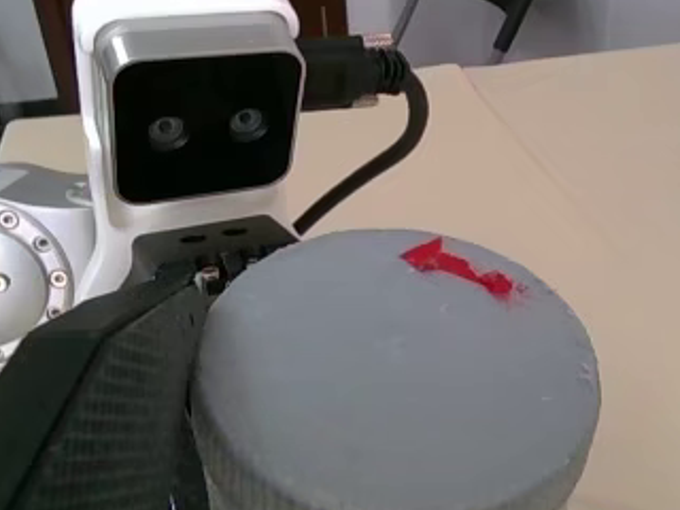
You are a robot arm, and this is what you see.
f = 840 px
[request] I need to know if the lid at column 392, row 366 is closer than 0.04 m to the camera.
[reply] No.
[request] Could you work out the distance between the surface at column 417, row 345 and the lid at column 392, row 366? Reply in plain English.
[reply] distance from the surface at column 417, row 345 to the lid at column 392, row 366 is roughly 0.005 m
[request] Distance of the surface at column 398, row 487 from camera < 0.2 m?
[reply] Yes.
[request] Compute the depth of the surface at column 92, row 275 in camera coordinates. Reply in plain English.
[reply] The photo places the surface at column 92, row 275 at a depth of 0.238 m.
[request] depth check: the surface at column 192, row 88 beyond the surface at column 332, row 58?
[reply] No.
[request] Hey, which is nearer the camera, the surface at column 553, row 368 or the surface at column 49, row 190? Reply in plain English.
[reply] In the depth comparison of the surface at column 553, row 368 and the surface at column 49, row 190, the closer one is the surface at column 553, row 368.
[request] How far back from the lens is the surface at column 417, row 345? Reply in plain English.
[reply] The depth of the surface at column 417, row 345 is 0.100 m.
